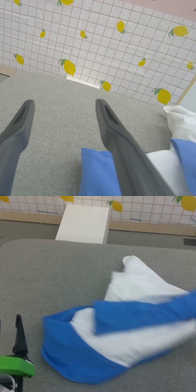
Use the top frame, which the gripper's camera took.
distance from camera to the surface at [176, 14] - 829 mm
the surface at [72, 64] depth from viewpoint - 964 mm
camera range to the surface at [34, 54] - 936 mm
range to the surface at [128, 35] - 877 mm
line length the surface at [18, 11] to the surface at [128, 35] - 641 mm
